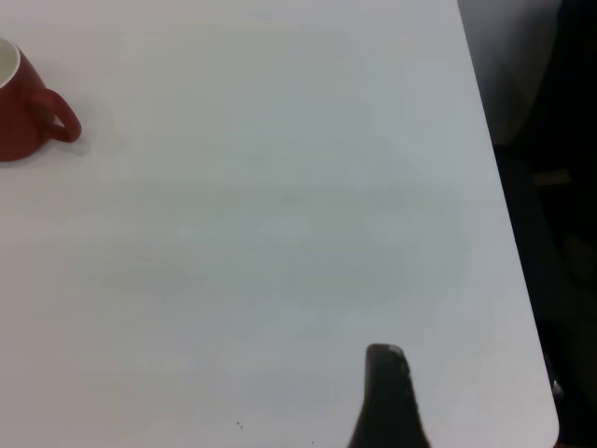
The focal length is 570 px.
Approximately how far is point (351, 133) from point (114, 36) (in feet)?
0.92

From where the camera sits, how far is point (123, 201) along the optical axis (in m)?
0.52

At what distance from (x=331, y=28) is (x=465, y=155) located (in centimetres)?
21.2

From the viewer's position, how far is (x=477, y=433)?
0.43 m

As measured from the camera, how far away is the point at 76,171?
1.755 ft

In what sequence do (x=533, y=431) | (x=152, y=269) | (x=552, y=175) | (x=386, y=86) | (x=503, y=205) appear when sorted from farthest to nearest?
(x=552, y=175), (x=386, y=86), (x=503, y=205), (x=152, y=269), (x=533, y=431)

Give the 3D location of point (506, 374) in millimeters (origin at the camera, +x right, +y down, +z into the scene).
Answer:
(171, 117, 457)

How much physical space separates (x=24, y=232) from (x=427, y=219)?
0.36 meters

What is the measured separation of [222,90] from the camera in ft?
1.93

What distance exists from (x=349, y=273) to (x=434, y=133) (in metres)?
0.18

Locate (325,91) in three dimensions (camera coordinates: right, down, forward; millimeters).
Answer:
(33, -144, 593)

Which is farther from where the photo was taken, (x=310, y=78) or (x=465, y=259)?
(x=310, y=78)

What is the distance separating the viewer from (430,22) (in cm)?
64.5

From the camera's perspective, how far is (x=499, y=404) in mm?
446

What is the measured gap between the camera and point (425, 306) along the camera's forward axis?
1.583 feet

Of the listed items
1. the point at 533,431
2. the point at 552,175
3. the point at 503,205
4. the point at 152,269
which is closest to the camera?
the point at 533,431

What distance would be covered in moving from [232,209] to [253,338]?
12.4 cm

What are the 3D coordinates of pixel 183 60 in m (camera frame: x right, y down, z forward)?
(-0.117, -0.179, 0.606)

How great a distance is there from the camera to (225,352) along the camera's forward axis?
18.00 inches

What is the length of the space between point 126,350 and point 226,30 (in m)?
0.37

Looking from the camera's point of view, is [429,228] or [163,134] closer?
[429,228]

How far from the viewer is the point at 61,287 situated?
47.9 cm

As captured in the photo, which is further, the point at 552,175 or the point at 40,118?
the point at 552,175
